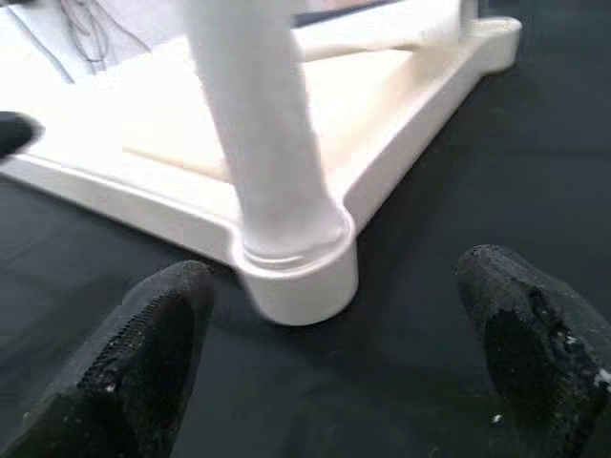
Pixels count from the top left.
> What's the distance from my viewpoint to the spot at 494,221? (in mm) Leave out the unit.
202
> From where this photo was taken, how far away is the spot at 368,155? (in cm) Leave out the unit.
21.1
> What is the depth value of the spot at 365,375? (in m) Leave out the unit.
0.150
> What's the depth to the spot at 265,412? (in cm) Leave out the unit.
14.4
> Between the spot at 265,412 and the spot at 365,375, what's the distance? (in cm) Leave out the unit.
4.0
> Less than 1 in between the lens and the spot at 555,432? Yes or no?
no
